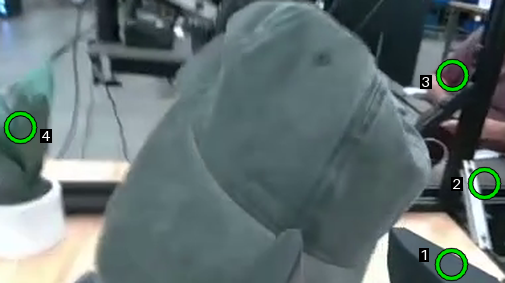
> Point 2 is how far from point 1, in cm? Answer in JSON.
{"estimate_cm": 88.7}
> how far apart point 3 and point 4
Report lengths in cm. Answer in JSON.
{"estimate_cm": 166.0}
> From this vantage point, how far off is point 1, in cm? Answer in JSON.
{"estimate_cm": 7.6}
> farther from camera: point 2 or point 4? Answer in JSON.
{"estimate": "point 2"}
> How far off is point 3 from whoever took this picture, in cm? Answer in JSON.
{"estimate_cm": 172.8}
